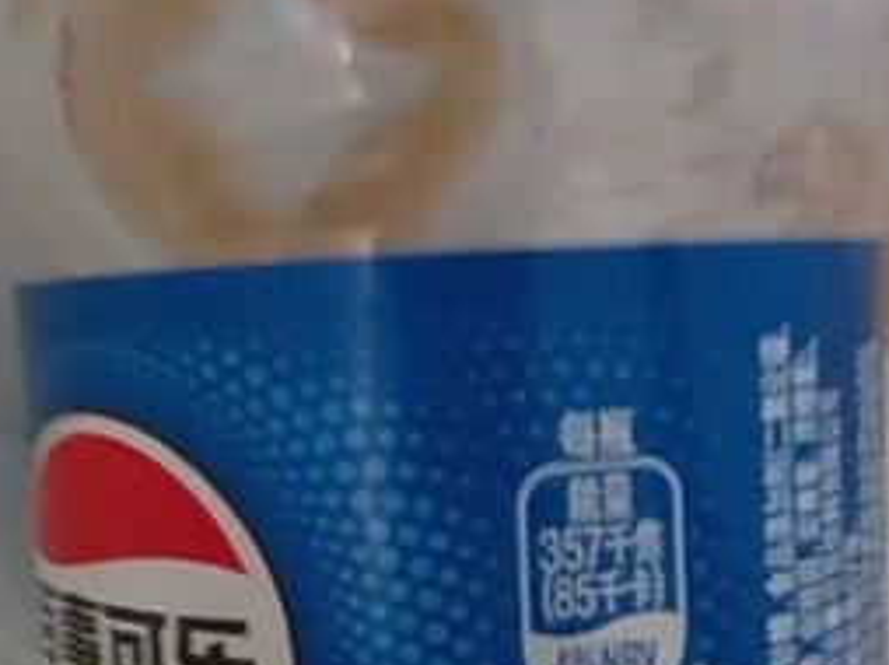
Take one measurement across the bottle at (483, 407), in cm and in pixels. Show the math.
Physical span ~ 4.9 cm
Opposite edges: (32, 420), (879, 397)
Span in the image = sqrt((879 - 32)**2 + (420 - 397)**2) = 847 px
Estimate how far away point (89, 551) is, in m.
0.077
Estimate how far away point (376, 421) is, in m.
0.068
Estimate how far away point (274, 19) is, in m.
0.117
